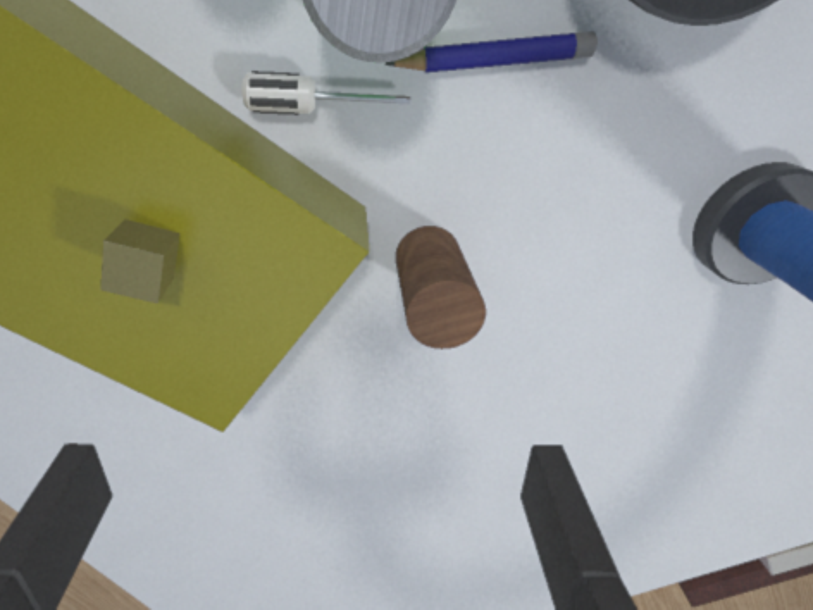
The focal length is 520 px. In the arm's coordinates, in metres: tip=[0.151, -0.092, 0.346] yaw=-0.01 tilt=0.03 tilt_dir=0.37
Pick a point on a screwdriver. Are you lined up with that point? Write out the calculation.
Screwdriver: at (297, 93)
Spot straight below the gripper: (338, 141)
Gap right in the image ~ -0.024 m
Gap up in the image ~ 0.034 m
Image right, in the arm's axes = (cos(yaw), sin(yaw)) = (cos(-0.01), sin(-0.01)) = (1.000, -0.010)
Image up, in the arm's axes = (-sin(yaw), cos(yaw)) = (0.010, 1.000)
Move = gap right * image right + gap up * image up = -0.024 * (1.000, -0.010) + 0.034 * (0.010, 1.000) = (-0.024, 0.034) m
Goal = tip + move = (0.151, -0.092) + (-0.024, 0.034) = (0.127, -0.058) m
Length of the move = sqrt((-0.024)**2 + 0.034**2) = 0.042 m
Lined up (within 0.02 m)? 0.042 >= 0.02, so no
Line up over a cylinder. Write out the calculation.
Cylinder: at (438, 288)
Spot straight below the gripper: (338, 141)
Gap right in the image ~ 0.060 m
Gap up in the image ~ -0.067 m
Image right, in the arm's axes = (cos(yaw), sin(yaw)) = (cos(-0.01), sin(-0.01)) = (1.000, -0.010)
Image up, in the arm's axes = (-sin(yaw), cos(yaw)) = (0.010, 1.000)
Move = gap right * image right + gap up * image up = 0.060 * (1.000, -0.010) + (-0.067) * (0.010, 1.000) = (0.059, -0.068) m
Goal = tip + move = (0.151, -0.092) + (0.059, -0.068) = (0.210, -0.160) m
Length of the move = sqrt(0.059**2 + (-0.068)**2) = 0.090 m
Lined up already (within 0.02 m)? 0.090 >= 0.02, so no
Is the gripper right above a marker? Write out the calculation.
Marker: at (502, 52)
Spot straight below the gripper: (338, 141)
Gap right in the image ~ 0.101 m
Gap up in the image ~ 0.055 m
Image right, in the arm's axes = (cos(yaw), sin(yaw)) = (cos(-0.01), sin(-0.01)) = (1.000, -0.010)
Image up, in the arm's axes = (-sin(yaw), cos(yaw)) = (0.010, 1.000)
Move = gap right * image right + gap up * image up = 0.101 * (1.000, -0.010) + 0.055 * (0.010, 1.000) = (0.102, 0.054) m
Goal = tip + move = (0.151, -0.092) + (0.102, 0.054) = (0.253, -0.038) m
Length of the move = sqrt(0.102**2 + 0.054**2) = 0.115 m
Lined up (within 0.02 m)? 0.115 >= 0.02, so no
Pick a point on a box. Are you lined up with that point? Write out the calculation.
Box: at (95, 159)
Spot straight below the gripper: (338, 141)
Gap right in the image ~ -0.129 m
Gap up in the image ~ 0.010 m (measured parallel to the ground, though from here the point appears below the landing spot)
Image right, in the arm's axes = (cos(yaw), sin(yaw)) = (cos(-0.01), sin(-0.01)) = (1.000, -0.010)
Image up, in the arm's axes = (-sin(yaw), cos(yaw)) = (0.010, 1.000)
Move = gap right * image right + gap up * image up = -0.129 * (1.000, -0.010) + 0.010 * (0.010, 1.000) = (-0.129, 0.011) m
Goal = tip + move = (0.151, -0.092) + (-0.129, 0.011) = (0.022, -0.081) m
Length of the move = sqrt((-0.129)**2 + 0.011**2) = 0.129 m
Lined up (within 0.02 m)? 0.129 >= 0.02, so no
